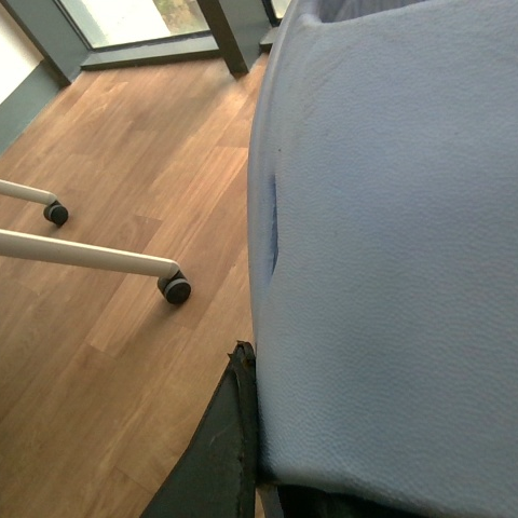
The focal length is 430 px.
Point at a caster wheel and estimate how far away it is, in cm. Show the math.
Location: (174, 288)
Opposite edges: (164, 295), (186, 280)
Size in the image = sqrt((186 - 164)^2 + (295 - 280)^2) = 27 px
Actual size: about 4.5 cm
Depth = focal length * actual size / size in the image = 430 * 4.5 / 27 = 71.7 cm
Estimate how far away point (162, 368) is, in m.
0.698
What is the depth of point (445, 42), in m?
0.070
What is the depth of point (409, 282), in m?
0.063
